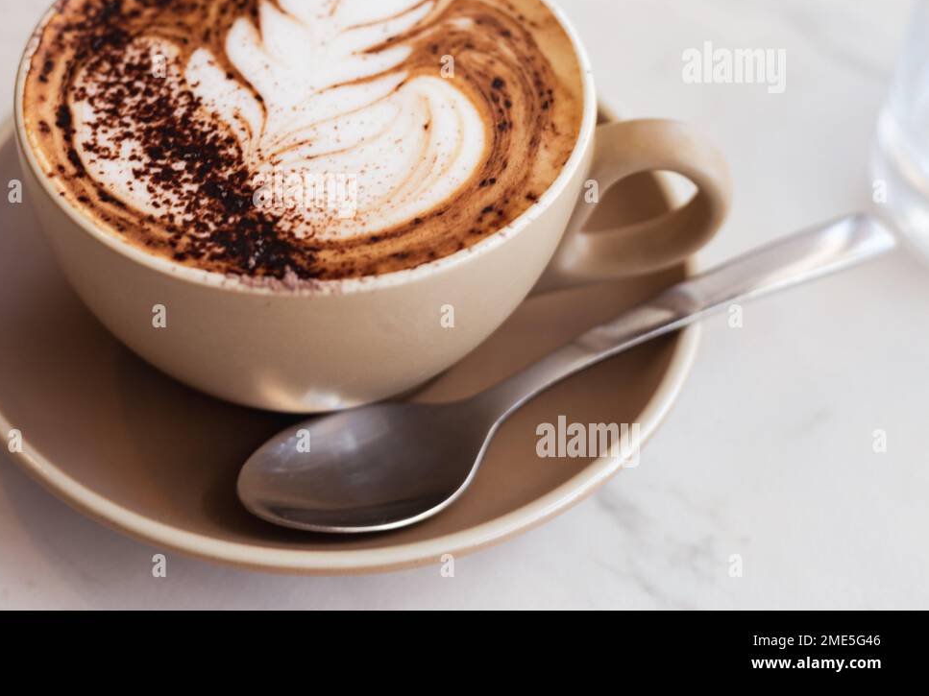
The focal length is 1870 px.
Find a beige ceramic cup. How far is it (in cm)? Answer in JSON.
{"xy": [379, 308], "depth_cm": 31.5}
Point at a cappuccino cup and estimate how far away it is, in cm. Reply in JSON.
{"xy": [354, 142], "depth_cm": 34.3}
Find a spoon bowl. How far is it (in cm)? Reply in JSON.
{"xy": [366, 467], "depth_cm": 33.8}
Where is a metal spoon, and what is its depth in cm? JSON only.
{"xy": [457, 434], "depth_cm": 34.2}
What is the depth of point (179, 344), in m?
0.328
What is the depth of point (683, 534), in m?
0.351
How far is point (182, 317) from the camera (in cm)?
32.1
